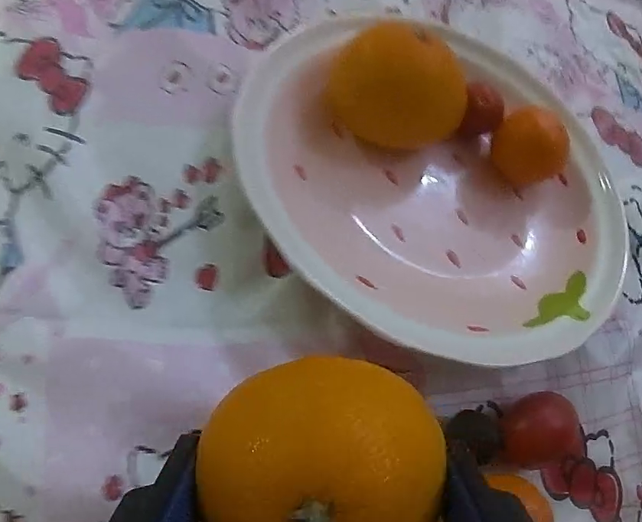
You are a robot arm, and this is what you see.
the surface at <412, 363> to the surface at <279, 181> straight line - 9.0 centimetres
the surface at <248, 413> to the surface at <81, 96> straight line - 16.7 centimetres
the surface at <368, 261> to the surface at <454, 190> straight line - 6.6 centimetres
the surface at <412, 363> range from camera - 18.2 centimetres
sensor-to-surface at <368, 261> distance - 19.3 centimetres
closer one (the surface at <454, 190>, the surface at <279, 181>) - the surface at <279, 181>
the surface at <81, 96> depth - 18.4 centimetres
